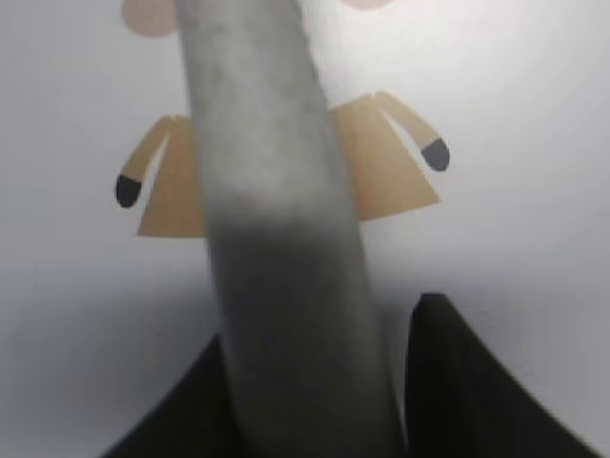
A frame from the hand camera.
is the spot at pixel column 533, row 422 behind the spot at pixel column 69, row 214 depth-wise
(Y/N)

N

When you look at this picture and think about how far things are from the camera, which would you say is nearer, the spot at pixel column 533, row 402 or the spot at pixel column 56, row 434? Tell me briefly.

Going with the spot at pixel column 533, row 402.

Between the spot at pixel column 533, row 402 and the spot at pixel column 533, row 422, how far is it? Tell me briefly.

~5 millimeters

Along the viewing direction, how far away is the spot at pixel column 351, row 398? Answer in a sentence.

The spot at pixel column 351, row 398 sits about 87 millimeters away.

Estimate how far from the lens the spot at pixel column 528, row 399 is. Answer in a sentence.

The depth is 88 millimeters.

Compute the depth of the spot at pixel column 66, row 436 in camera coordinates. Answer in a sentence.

The spot at pixel column 66, row 436 sits about 164 millimeters away.

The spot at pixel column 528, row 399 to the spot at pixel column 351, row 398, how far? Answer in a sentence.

It's about 21 millimeters.

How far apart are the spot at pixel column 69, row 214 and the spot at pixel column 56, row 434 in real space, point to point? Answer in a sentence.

My estimate is 47 millimeters.

